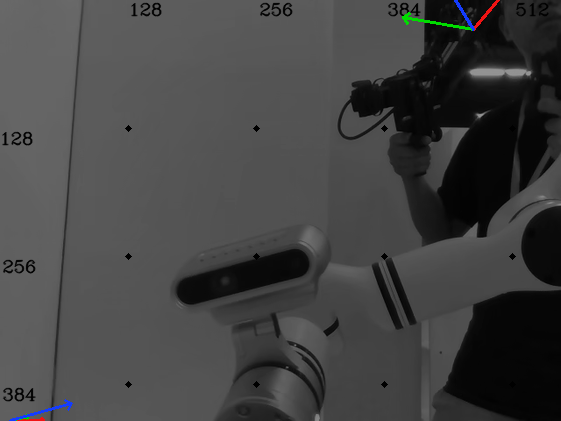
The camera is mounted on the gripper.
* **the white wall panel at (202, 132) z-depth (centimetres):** 85
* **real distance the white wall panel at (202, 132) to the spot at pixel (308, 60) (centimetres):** 21
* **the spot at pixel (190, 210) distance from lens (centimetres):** 83
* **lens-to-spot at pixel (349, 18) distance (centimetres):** 184
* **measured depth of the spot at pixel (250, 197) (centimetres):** 84
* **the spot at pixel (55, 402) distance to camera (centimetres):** 78
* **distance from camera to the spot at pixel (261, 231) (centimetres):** 83
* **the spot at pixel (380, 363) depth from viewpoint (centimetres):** 164
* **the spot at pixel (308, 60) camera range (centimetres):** 88
